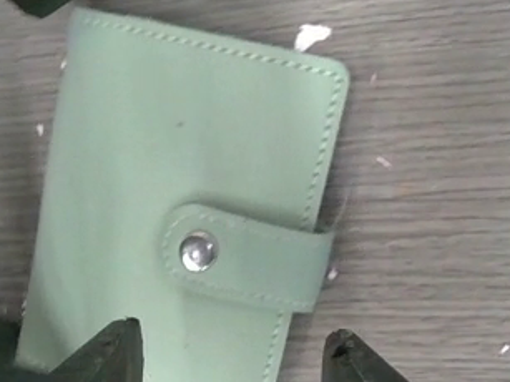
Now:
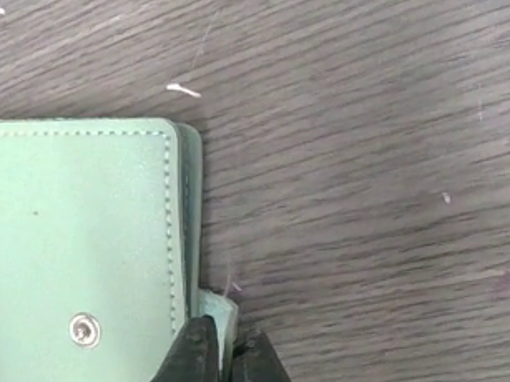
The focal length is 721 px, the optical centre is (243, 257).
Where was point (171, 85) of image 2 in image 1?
out of view
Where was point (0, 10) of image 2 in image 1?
out of view
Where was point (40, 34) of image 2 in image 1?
out of view
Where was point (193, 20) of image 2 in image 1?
out of view
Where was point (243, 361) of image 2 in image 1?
on the gripper
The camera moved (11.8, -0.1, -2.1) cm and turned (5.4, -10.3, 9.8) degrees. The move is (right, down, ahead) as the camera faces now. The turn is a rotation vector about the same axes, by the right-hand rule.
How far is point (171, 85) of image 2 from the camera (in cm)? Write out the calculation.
Match in image 1: out of view, so can't triangulate
Estimated depth ≈ 18.3 cm
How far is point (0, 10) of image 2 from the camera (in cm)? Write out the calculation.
Match in image 1: out of view, so can't triangulate
Estimated depth ≈ 19.9 cm
